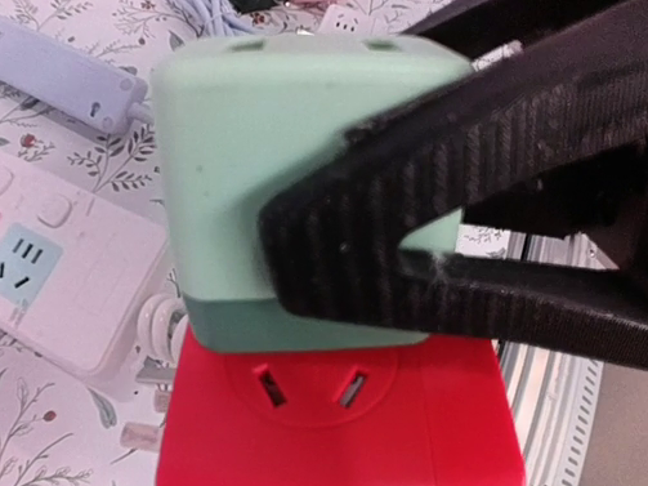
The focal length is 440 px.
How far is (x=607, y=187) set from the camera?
86mm

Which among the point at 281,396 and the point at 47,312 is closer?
the point at 281,396

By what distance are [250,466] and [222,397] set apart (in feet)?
0.042

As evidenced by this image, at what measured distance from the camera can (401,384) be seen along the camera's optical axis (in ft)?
0.229

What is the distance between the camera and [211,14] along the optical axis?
1.053ft

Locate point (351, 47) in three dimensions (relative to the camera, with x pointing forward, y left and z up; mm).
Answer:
(49, -3, 23)

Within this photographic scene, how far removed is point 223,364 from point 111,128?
0.244 m

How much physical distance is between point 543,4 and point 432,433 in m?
0.081

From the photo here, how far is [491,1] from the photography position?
69mm

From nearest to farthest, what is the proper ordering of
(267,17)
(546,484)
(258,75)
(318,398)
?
1. (258,75)
2. (318,398)
3. (546,484)
4. (267,17)

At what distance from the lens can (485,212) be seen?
96 millimetres

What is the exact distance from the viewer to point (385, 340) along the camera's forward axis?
0.070 meters

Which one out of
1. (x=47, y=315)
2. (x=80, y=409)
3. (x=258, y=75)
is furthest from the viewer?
(x=80, y=409)

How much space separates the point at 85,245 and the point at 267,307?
0.545ft

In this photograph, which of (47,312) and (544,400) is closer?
(47,312)

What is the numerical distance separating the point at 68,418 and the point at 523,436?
339 millimetres

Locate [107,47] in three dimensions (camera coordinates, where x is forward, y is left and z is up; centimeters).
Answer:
(30.9, 17.9, 16.1)

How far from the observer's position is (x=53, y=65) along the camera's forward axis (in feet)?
0.799

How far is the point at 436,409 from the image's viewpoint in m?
0.066

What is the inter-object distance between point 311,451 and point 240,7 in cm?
40.8

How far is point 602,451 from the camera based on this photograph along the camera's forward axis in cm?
34.8

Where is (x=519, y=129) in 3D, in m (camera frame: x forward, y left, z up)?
(0.040, -0.019, 0.011)

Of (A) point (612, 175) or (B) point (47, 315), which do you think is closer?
(A) point (612, 175)
